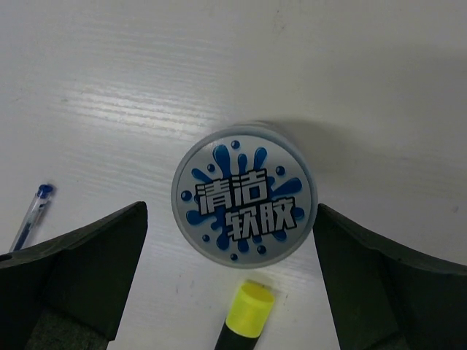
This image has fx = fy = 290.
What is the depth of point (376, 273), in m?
0.079
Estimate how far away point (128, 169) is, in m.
0.200
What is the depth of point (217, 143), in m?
0.119
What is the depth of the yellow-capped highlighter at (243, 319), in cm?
20.9
